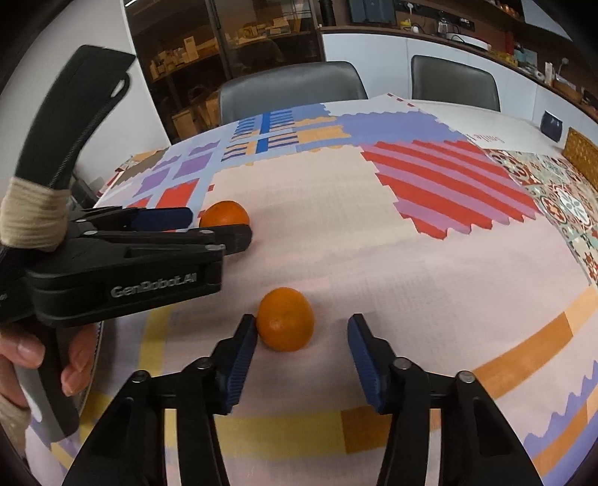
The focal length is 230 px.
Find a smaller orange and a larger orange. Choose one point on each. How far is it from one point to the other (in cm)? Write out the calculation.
Smaller orange: pixel (223, 213), depth ≈ 15.9 cm
Larger orange: pixel (285, 314), depth ≈ 10.8 cm
Difference across the image ≈ 7.7 cm
Depth difference = 15.9 − 10.8 = 5.1 cm
Straight-line distance = √(difference across the image² + depth difference²) = √(7.7² + 5.1²) = 9.2 cm
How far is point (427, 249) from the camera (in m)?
0.149
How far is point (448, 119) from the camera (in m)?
0.319
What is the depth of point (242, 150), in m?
0.315
